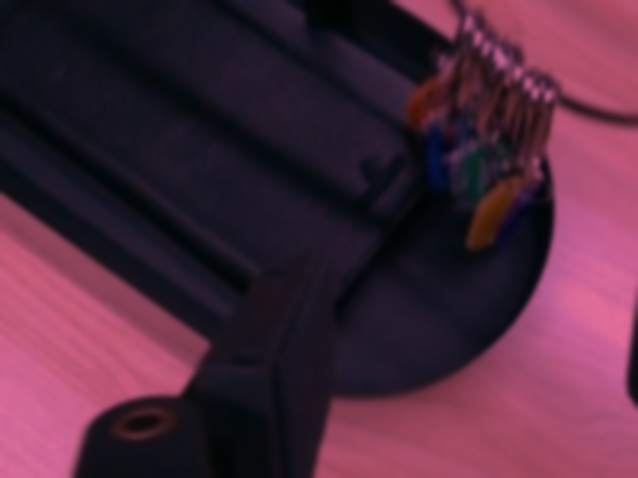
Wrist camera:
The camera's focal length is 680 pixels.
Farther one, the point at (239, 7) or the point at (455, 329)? the point at (239, 7)
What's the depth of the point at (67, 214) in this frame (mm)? 297 mm
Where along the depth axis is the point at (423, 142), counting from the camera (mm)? 269 mm
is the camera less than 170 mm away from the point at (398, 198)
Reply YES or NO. NO
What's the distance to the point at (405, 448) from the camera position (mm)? 262 mm
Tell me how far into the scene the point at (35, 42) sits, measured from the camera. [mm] 300 mm
